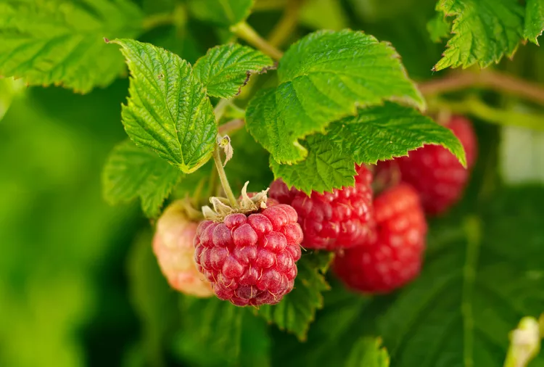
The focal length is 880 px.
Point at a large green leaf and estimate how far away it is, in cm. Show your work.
Pixel: (363, 146)
Edges: (275, 175), (449, 130)
Span in the image = √((449 - 275)² + (175 - 130)²) = 180 px
Actual span ≈ 3.3 cm
Distance = focal length · actual span / span in the image = 880 · 3.3 / 180 = 16.1 cm
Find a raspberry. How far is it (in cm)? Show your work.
Pixel: (250, 254)
Edges: (199, 270), (302, 238)
Span in the image = √((302 - 199)² + (270 - 238)²) = 108 px
Actual span ≈ 1.9 cm
Distance = focal length · actual span / span in the image = 880 · 1.9 / 108 = 15.5 cm
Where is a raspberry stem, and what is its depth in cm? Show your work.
Pixel: (223, 177)
Edges: (215, 144), (235, 207)
Span in the image = √((235 - 215)² + (207 - 144)²) = 66 px
Actual span ≈ 1.2 cm
Distance = focal length · actual span / span in the image = 880 · 1.2 / 66 = 16.0 cm
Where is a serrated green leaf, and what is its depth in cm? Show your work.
Pixel: (326, 88)
Edges: (249, 129), (395, 52)
Span in the image = √((395 - 249)² + (129 - 52)²) = 165 px
Actual span ≈ 2.8 cm
Distance = focal length · actual span / span in the image = 880 · 2.8 / 165 = 14.9 cm
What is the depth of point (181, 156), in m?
0.16
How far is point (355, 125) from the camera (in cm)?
16.5
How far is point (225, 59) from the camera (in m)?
0.16
